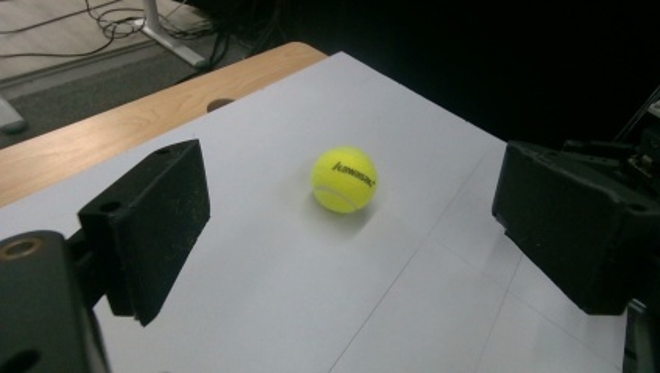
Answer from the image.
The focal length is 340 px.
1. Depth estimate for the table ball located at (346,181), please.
About 316 mm.
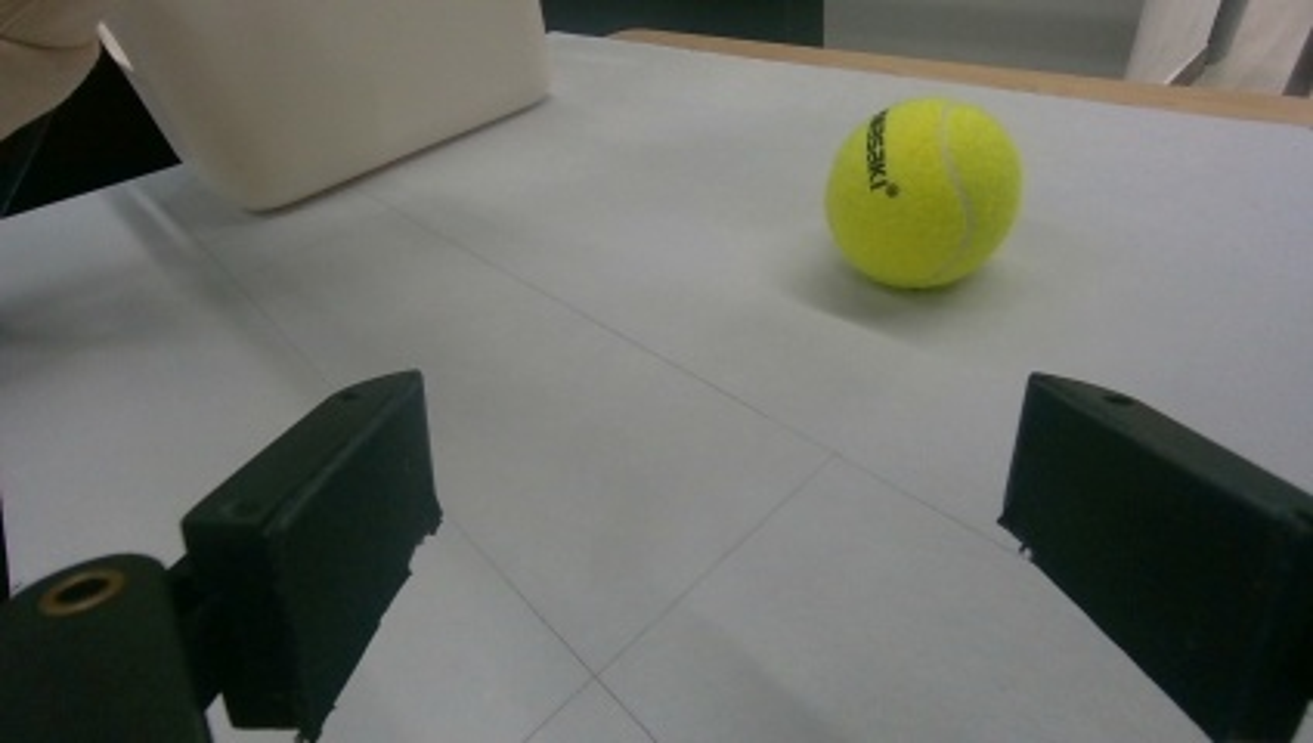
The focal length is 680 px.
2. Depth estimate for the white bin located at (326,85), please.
About 381 mm.
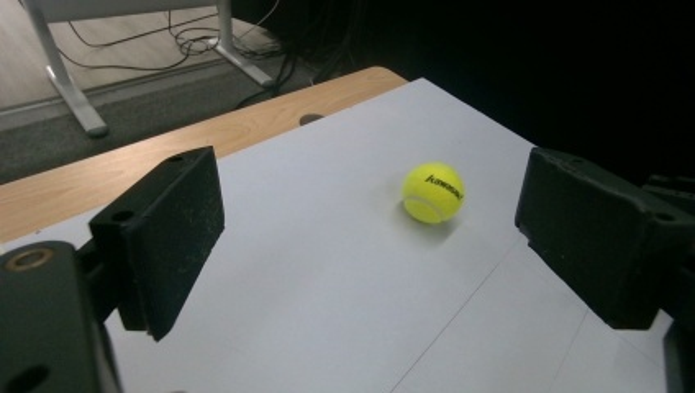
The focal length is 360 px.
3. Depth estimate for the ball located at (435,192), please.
About 362 mm.
